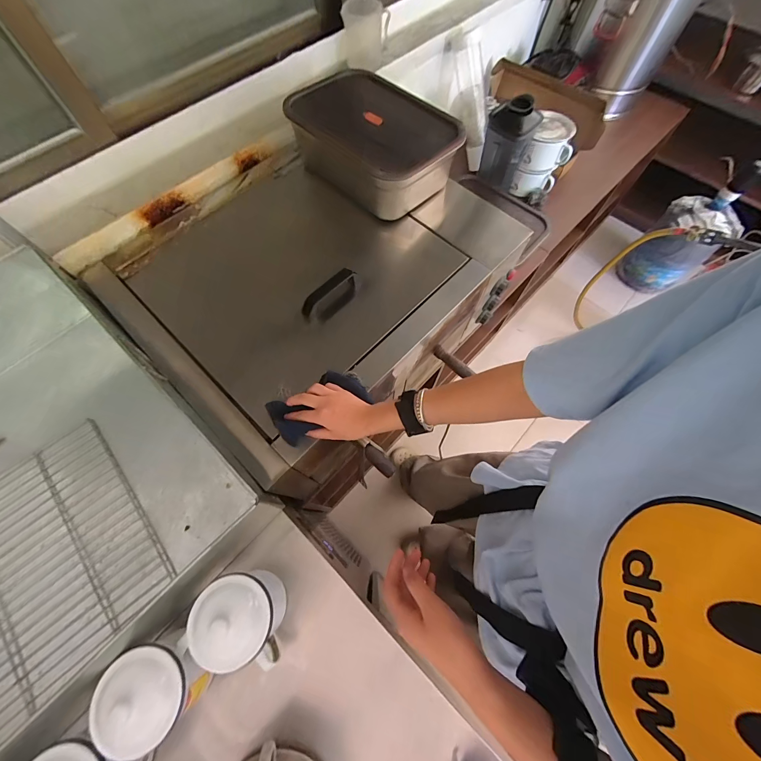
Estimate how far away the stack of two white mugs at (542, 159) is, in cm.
113.2
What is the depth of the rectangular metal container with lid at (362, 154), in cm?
71.9
